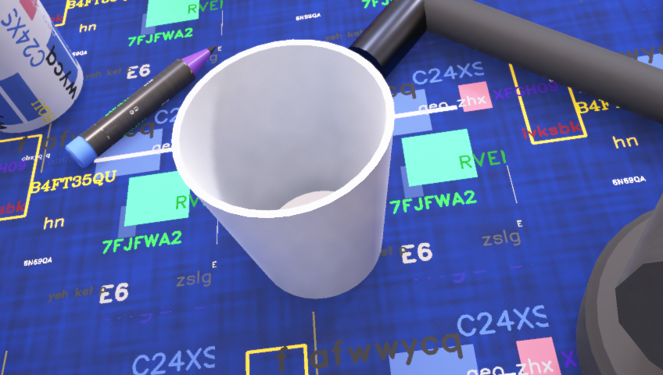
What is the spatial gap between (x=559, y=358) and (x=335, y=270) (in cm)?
10.3

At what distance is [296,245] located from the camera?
0.282 metres

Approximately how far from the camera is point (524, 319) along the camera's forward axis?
0.322 m

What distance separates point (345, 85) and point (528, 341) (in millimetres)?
136

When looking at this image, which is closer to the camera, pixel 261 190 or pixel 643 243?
pixel 643 243

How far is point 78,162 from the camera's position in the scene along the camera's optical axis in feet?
1.312

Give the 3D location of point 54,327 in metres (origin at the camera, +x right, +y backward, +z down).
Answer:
(-0.135, -0.355, 0.069)

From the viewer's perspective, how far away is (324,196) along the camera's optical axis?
37.0 cm

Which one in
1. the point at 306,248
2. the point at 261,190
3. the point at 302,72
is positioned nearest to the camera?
the point at 306,248

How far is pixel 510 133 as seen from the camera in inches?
14.94

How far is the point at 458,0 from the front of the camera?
1.324ft

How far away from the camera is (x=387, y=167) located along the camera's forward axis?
285 mm

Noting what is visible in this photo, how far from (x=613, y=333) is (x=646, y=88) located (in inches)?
5.39

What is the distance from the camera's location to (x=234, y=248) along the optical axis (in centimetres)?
36.5

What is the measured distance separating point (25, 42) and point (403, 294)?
23.8 cm

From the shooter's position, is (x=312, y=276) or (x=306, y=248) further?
(x=312, y=276)

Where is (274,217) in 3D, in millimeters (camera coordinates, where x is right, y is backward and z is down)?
(-20, -257, 11)
